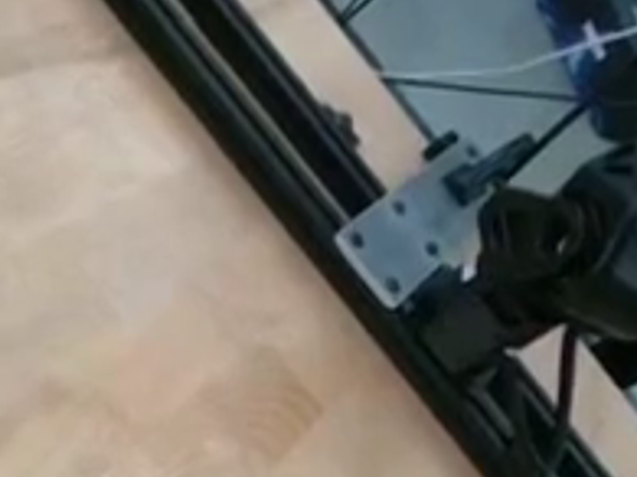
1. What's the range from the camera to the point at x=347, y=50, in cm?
about 71.6 centimetres
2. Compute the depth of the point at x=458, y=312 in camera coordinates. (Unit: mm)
about 558 millimetres
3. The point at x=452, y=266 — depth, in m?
about 0.612 metres
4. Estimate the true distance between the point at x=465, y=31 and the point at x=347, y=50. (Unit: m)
about 2.240 metres
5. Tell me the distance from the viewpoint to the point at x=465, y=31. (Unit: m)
about 2.883 metres
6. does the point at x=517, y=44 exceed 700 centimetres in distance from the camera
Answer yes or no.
no
